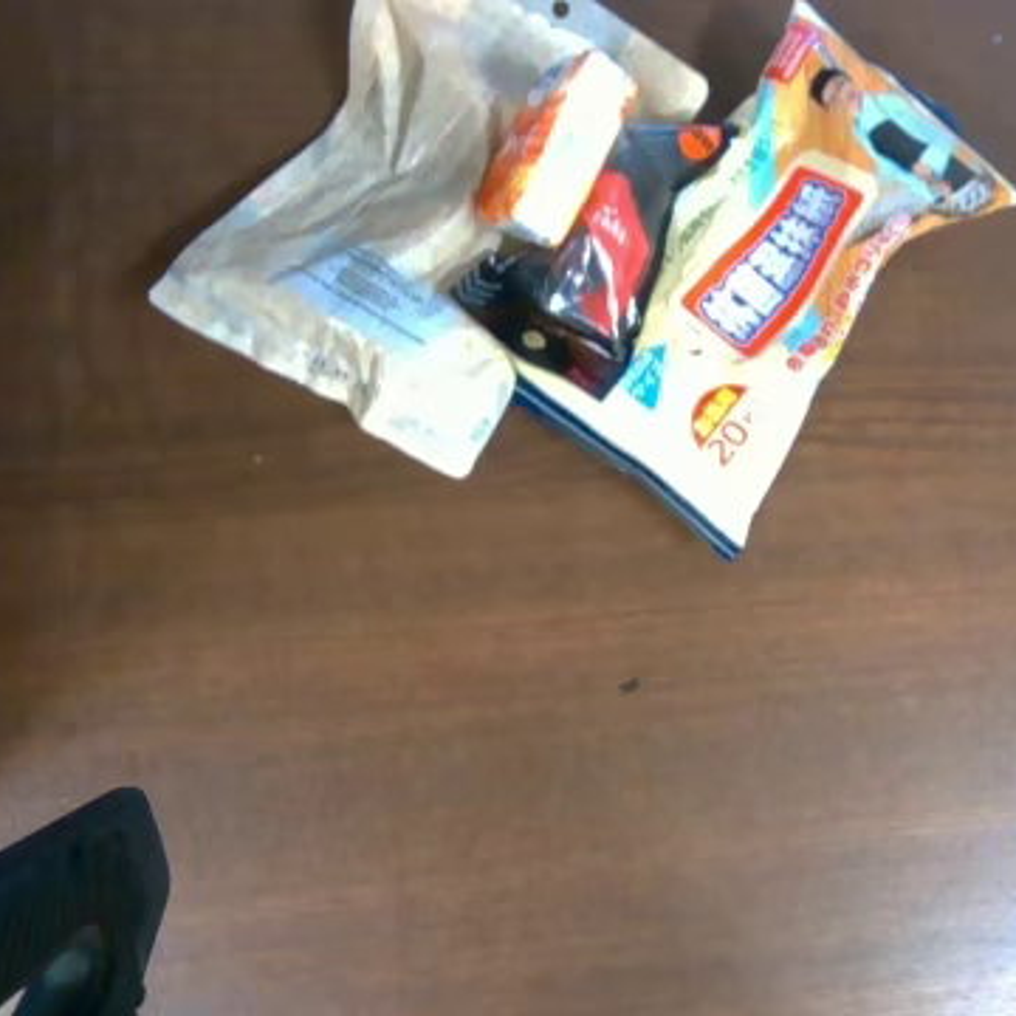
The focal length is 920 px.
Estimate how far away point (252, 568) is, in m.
0.394
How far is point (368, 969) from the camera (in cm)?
37.4
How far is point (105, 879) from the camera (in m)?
0.085
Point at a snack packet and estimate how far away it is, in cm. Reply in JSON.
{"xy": [848, 173], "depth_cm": 38.4}
